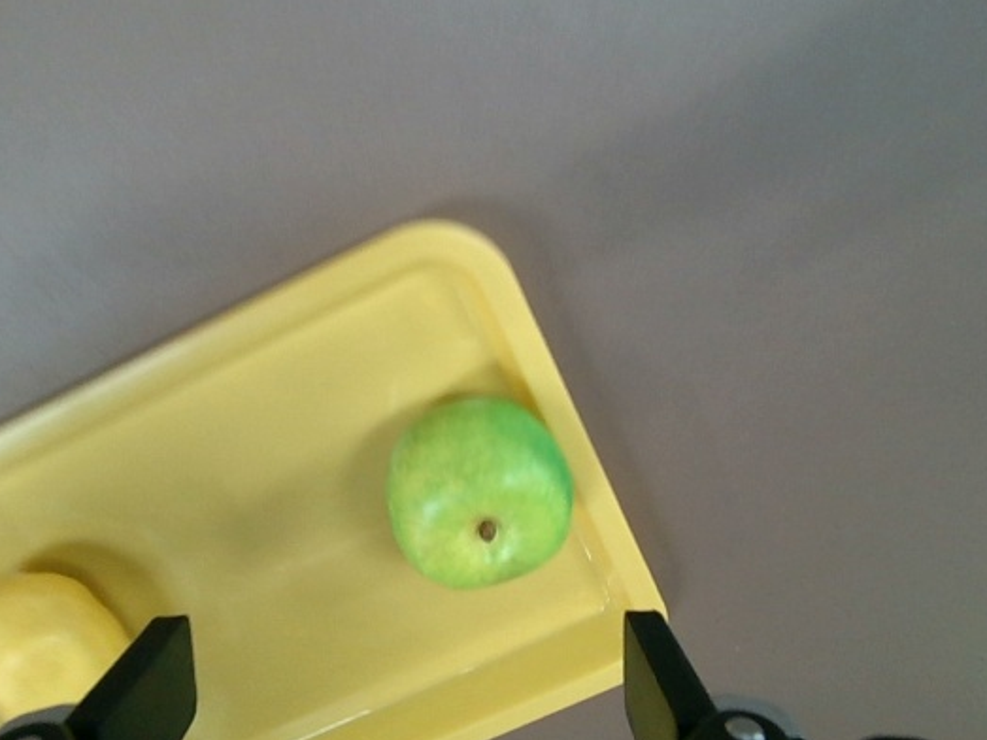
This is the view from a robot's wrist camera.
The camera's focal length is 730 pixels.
To pass between the apple and the potato without going around either, which side of the apple should the fingers skim past, left or right? Left.
A graduated filter darkens the photo progressively toward its bottom edge. Which of the apple or the potato gets darkened more? The potato.
Trimming the image upward from its lower edge, which of the apple or the potato is the last to be trimmed off? The apple.
Suppose the frame were flipped horizontally; would the potato then be rightward of the apple? Yes.
